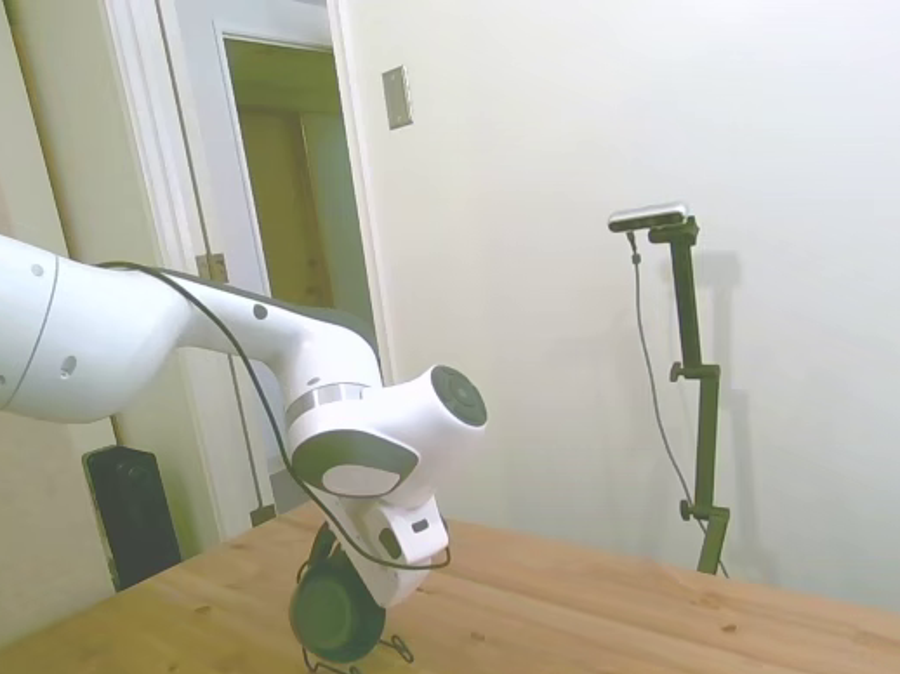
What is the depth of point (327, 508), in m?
0.763
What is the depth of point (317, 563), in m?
0.819
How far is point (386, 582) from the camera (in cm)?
71.6
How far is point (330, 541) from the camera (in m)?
0.783
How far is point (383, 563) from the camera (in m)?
0.719
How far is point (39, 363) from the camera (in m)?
0.413
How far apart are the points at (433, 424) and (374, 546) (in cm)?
19.4
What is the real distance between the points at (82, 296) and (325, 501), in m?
0.387
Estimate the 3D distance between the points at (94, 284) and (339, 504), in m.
0.373
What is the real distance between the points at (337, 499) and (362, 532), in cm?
4.6
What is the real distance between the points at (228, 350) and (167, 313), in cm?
11.6
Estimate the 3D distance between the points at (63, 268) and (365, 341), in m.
0.275
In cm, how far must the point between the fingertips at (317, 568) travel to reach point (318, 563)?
2.9
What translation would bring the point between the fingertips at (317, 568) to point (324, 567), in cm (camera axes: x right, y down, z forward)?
1.3, -0.9, -3.2
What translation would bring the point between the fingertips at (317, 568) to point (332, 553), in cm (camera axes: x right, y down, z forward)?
2.6, -2.9, -4.9
